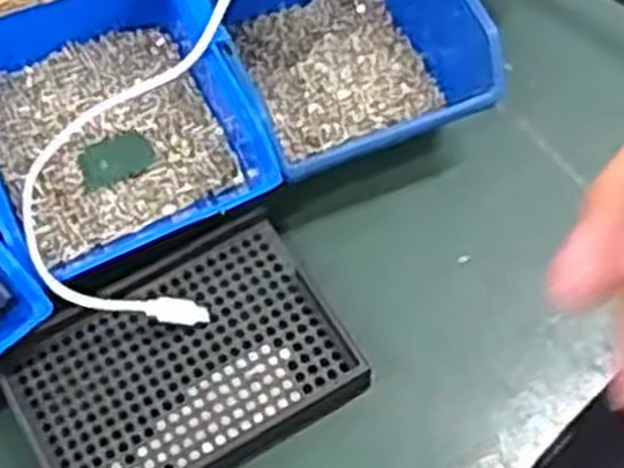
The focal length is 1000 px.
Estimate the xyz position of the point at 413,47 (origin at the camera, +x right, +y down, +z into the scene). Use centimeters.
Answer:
(4.9, -9.1, 49.7)

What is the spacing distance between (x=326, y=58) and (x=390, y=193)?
0.251ft

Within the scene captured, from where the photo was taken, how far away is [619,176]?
19.5cm

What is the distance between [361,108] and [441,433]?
0.159 m

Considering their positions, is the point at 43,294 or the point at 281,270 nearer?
the point at 43,294

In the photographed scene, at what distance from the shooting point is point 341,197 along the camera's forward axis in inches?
18.43

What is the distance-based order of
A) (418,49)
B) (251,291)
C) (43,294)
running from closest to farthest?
(43,294), (251,291), (418,49)

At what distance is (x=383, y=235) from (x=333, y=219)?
24 millimetres

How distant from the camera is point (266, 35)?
50.3cm

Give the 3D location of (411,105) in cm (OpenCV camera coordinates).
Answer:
(4.7, -6.1, 48.1)

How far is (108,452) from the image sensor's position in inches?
15.85

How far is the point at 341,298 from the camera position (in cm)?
43.5

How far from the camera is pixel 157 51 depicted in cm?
47.7

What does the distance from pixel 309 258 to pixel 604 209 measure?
258 mm

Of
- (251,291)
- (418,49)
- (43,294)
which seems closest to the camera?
(43,294)

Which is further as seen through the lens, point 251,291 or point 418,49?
point 418,49

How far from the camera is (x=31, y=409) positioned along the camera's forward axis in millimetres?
406

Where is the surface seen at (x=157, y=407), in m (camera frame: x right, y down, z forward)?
(-0.064, 0.072, 0.412)

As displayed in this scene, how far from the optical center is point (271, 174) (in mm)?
421

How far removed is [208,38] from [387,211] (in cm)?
11.3

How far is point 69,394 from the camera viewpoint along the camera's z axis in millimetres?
413

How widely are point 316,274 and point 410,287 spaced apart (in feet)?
0.136
